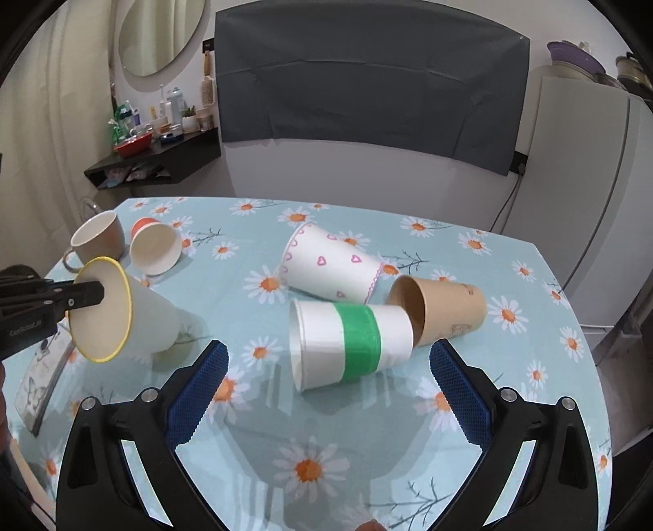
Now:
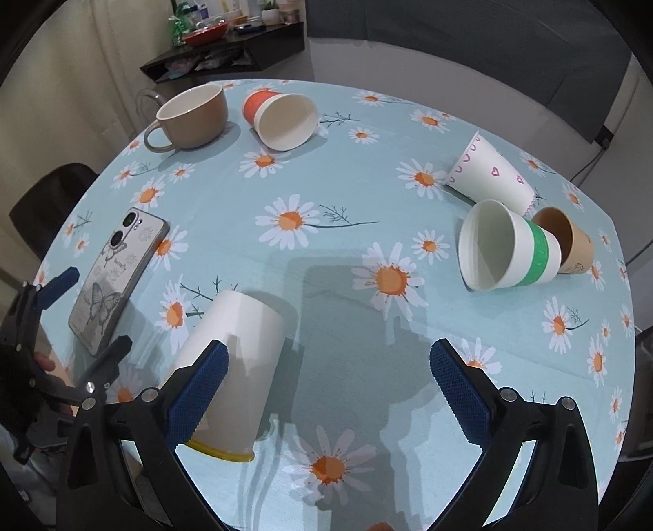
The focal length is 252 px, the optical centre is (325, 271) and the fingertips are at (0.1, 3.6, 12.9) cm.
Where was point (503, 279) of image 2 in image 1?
[304, 381]
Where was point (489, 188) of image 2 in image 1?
[318, 279]
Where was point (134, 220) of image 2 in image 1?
[55, 332]
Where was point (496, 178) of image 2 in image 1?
[323, 267]
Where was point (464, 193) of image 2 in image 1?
[305, 290]
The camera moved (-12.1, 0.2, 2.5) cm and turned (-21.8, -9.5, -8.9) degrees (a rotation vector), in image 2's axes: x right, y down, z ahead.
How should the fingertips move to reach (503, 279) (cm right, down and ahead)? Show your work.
Same point in image 1: (304, 381)
Lens distortion: too large to triangulate
Depth by eye ~ 15.0 cm
Right of the camera ~ 12.9 cm
Down from the camera ~ 0.6 cm
From the fingertips = (right, down, depth) - fingertips = (12.9, 0.6, 15.0) - (0.1, 3.6, 12.9) = (12.8, -3.0, 2.1) cm
Would the fingertips close on that exact spot? no
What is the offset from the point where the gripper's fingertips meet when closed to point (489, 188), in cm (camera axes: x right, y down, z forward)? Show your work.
Same point in image 1: (318, 279)
Lens distortion: too large to triangulate
Depth by eye ~ 19.7 cm
Right of the camera ~ 15.9 cm
Down from the camera ~ -8.1 cm
From the fingertips = (right, down, depth) - fingertips = (15.9, -8.1, 19.7) - (0.1, 3.6, 12.9) = (15.8, -11.7, 6.8) cm
Would the fingertips close on that exact spot? no
